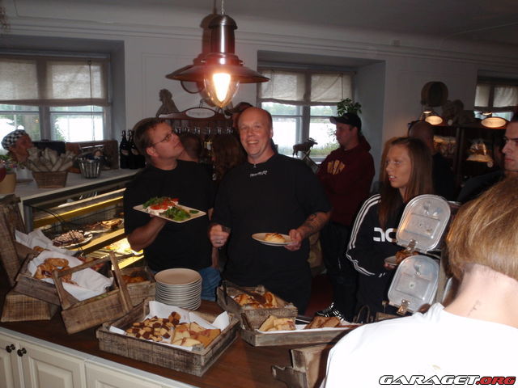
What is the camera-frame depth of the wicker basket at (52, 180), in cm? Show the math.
Opposite edges: (33, 177), (67, 177)
Actual size parallel to the image plane ≈ 22.1 cm
Apparent size = 67 - 33 = 34 px
Focal length ≈ 420 px
Distance from the camera = focal length × actual size / apparent size = 420 × 22.1 / 34 = 273.0 cm
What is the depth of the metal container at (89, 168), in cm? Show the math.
Opposite edges: (78, 165), (101, 165)
Actual size parallel to the image plane ≈ 16.7 cm
Apparent size = 101 - 78 = 23 px
Distance from the camera = focal length × actual size / apparent size = 420 × 16.7 / 23 = 305.0 cm
